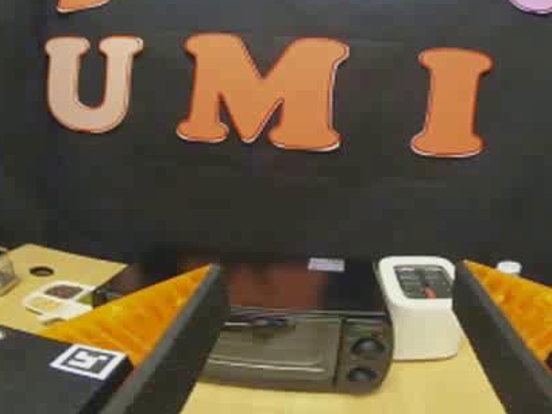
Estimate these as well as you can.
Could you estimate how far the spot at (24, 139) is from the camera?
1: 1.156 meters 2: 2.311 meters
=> 1
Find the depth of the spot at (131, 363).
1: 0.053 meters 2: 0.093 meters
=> 2
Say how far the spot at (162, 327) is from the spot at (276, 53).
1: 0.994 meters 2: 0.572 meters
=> 1
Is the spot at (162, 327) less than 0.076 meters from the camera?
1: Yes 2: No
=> 2
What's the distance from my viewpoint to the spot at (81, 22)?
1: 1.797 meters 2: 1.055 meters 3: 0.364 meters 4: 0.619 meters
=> 2
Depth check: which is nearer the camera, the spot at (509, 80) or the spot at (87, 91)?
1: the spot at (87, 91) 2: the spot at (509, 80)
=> 2
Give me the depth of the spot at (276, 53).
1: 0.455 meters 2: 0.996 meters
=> 2
